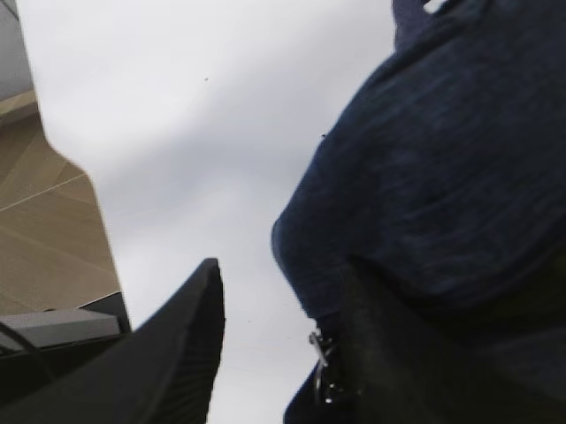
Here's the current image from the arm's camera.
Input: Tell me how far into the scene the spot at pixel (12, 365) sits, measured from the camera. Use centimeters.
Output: about 55.4 centimeters
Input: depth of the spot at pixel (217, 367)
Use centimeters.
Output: about 11.0 centimeters
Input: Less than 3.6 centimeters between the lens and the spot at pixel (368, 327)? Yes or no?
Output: no
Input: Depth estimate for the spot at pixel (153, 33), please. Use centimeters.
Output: about 38.1 centimeters
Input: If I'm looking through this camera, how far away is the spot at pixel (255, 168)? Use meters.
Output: about 0.306 meters
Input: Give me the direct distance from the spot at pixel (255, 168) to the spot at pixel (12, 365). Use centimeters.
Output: about 47.1 centimeters
